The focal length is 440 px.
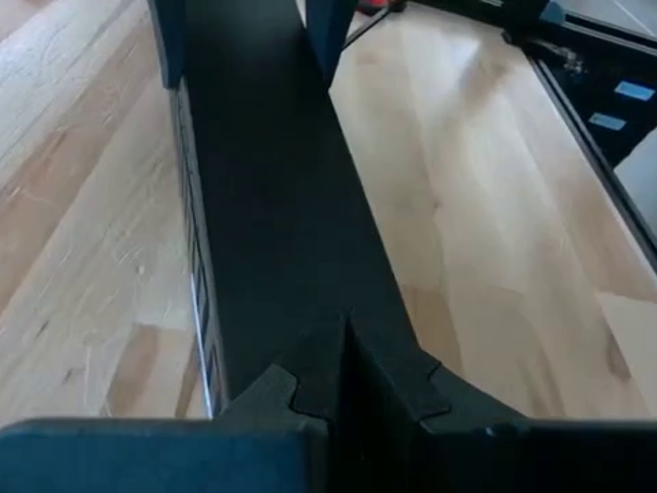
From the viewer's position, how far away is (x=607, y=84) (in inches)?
22.07

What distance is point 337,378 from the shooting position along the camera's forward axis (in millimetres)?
70

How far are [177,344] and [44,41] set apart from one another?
0.22 metres

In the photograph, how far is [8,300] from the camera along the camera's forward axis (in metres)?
0.15

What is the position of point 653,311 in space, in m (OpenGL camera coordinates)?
(0.180, -0.036, -0.257)

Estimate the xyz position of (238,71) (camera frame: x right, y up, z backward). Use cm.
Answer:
(-3.2, 6.1, -15.4)

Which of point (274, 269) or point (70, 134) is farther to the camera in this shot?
point (70, 134)

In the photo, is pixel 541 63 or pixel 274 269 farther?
pixel 541 63

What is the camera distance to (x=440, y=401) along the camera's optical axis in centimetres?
6.2

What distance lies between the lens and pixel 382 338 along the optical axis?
0.282 ft

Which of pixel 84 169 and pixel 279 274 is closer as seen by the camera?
pixel 279 274

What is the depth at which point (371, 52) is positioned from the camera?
0.38 meters

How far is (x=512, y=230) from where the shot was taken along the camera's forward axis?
268 mm

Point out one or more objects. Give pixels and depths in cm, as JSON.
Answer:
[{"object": "strip", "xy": [270, 180], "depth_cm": 12.9}]

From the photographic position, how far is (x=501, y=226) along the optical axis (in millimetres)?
268

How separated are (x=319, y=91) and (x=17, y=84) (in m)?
0.18

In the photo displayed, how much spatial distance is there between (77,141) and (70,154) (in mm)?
10

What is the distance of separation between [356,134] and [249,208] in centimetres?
18.2
